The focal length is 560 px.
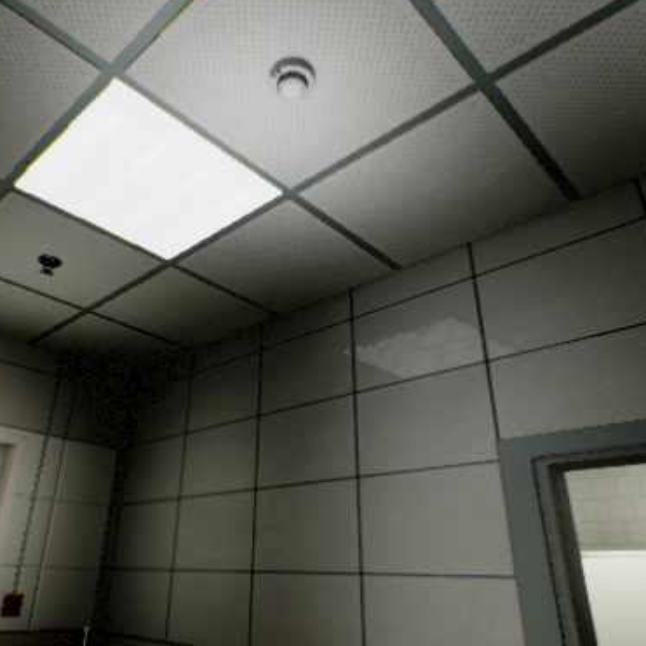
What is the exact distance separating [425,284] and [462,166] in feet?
2.79

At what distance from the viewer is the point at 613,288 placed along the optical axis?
2639 mm

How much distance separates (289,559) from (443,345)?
1.52 meters

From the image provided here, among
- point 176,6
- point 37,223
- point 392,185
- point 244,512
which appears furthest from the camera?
point 244,512

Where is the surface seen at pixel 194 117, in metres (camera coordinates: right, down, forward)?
(-0.55, -0.86, 2.27)

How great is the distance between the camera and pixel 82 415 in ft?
15.4

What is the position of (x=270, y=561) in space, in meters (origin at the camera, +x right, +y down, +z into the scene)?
(-0.33, 1.43, 3.36)

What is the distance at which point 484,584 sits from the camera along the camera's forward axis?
2567mm

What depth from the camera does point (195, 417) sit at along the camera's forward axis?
14.0 ft

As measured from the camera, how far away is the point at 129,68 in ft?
6.66

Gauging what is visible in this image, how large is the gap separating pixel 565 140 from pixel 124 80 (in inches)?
72.6

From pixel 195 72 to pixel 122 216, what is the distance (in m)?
1.08

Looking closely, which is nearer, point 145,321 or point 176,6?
point 176,6

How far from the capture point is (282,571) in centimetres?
328

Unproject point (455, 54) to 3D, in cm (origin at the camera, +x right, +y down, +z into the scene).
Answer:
(47, -98, 207)

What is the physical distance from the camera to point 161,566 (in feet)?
13.0

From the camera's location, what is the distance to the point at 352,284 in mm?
3600

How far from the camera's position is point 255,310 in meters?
3.92

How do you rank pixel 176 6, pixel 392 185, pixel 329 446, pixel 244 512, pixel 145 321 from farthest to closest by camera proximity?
pixel 145 321, pixel 244 512, pixel 329 446, pixel 392 185, pixel 176 6

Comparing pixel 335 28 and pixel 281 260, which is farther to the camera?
pixel 281 260

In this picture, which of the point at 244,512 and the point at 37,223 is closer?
the point at 37,223

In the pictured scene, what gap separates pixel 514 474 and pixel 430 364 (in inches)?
28.4

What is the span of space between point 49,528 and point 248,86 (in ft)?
12.4
